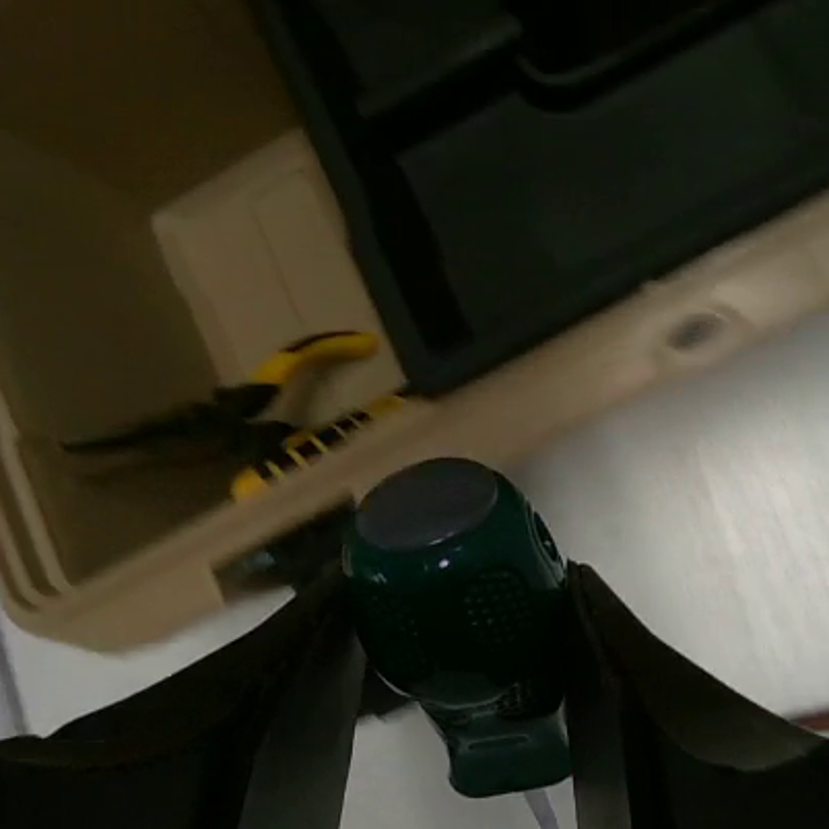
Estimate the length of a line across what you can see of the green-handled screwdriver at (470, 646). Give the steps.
True span ≈ 5.8 cm
Edge pixels: (432, 460), (500, 793)
Apparent span = √((500 − 432)² + (793 − 460)²) = 340 px
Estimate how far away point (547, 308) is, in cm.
21.0
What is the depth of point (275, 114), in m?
0.393
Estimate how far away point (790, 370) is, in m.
0.374
